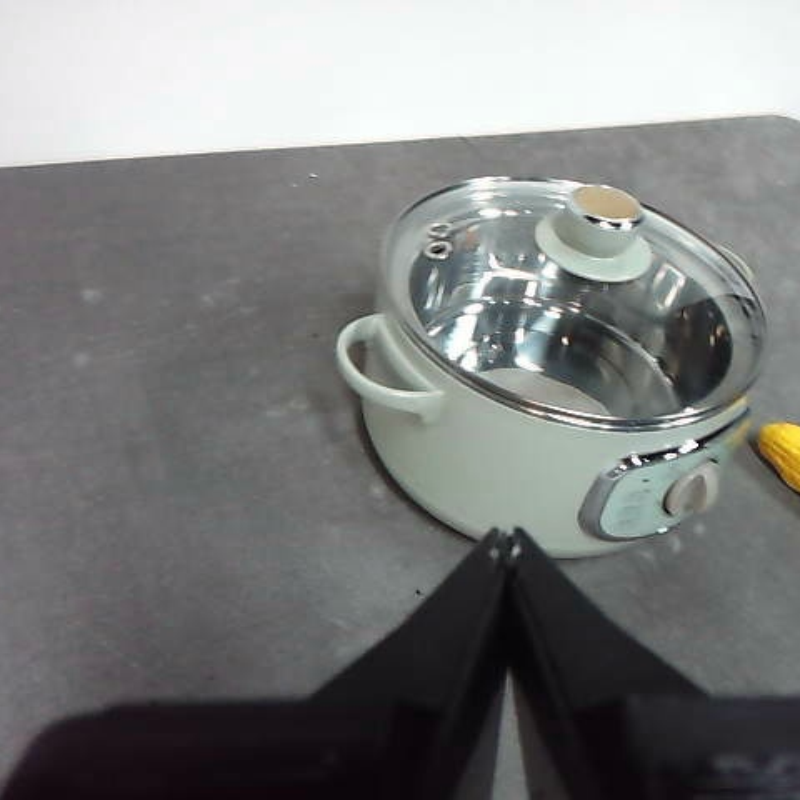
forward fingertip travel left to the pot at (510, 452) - 0.248m
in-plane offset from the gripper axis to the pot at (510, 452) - right by 0.003m, down by 0.093m
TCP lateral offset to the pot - right by 0.003m
